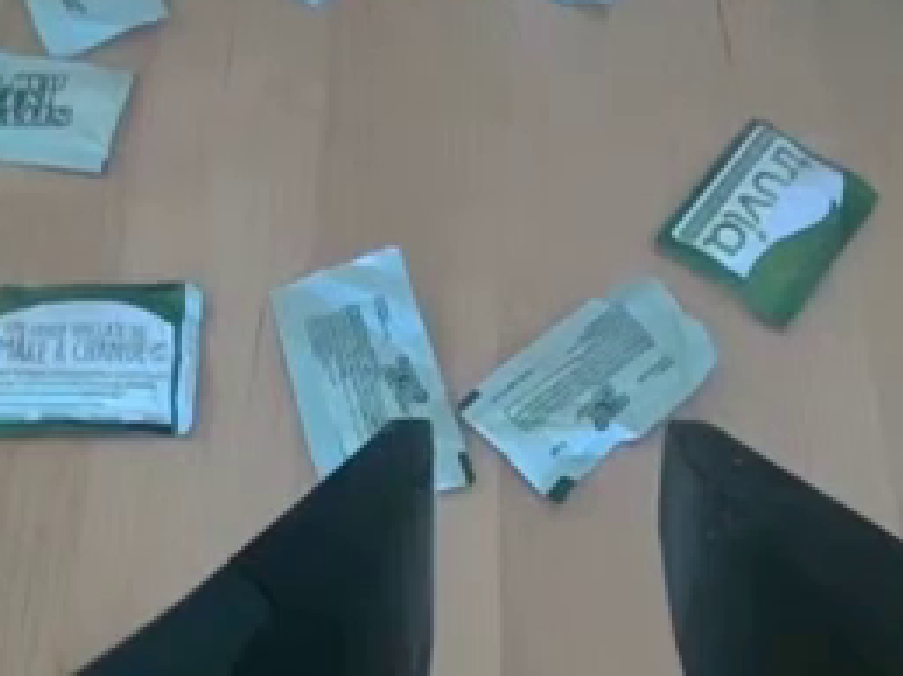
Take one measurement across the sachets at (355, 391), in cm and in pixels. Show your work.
Physical size ≈ 3.4 cm
Endpoints: (299, 410), (435, 365)
Size in pixels = √((435 - 299)² + (410 - 365)²) = 143 px
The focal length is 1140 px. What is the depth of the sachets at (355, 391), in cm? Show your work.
Distance = focal length × physical size / size in pixels = 1140 × 3.4 / 143 = 27.1 cm
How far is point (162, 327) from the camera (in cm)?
27.6
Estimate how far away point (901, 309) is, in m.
0.289
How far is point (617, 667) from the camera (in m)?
0.245
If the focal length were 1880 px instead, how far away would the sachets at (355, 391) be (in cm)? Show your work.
Distance = focal length × physical size / size in pixels = 1880 × 3.4 / 143 = 44.7 cm
